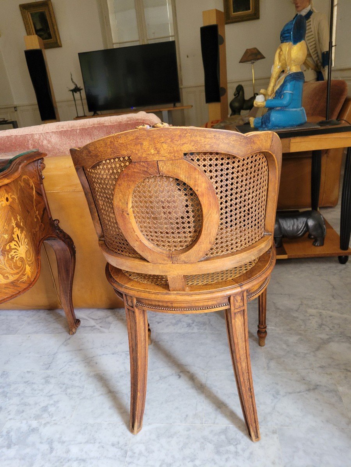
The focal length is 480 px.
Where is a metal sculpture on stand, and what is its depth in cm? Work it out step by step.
Pixel: (75, 92)
Endpoints: (71, 72), (82, 116)
Size in pixels = √((82 − 71)² + (116 − 72)²) = 45 px
Real size ≈ 45.6 cm
Depth = focal length × real size / size in pixels = 480 × 45.6 / 45 = 486.4 cm
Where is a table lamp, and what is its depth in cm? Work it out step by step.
Pixel: (252, 60)
Endpoints: (252, 47), (253, 95)
Size in pixels = √((253 − 252)² + (95 − 47)²) = 48 px
Real size ≈ 39.6 cm
Depth = focal length × real size / size in pixels = 480 × 39.6 / 48 = 396.0 cm
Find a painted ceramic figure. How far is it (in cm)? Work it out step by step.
Pixel: (285, 81)
Endpoints: (275, 128), (299, 14)
Size in pixels = √((299 − 275)² + (128 − 14)²) = 116 px
Real size ≈ 50.5 cm
Depth = focal length × real size / size in pixels = 480 × 50.5 / 116 = 209.0 cm
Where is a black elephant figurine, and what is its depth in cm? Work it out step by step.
Pixel: (300, 227)
Endpoints: (274, 227), (325, 226)
Size in pixels = √((325 − 274)² + (227 − 226)²) = 51 px
Real size ≈ 23.7 cm
Depth = focal length × real size / size in pixels = 480 × 23.7 / 51 = 223.1 cm
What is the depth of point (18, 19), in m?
4.973
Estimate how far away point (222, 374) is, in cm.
181.4
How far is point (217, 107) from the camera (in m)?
4.290
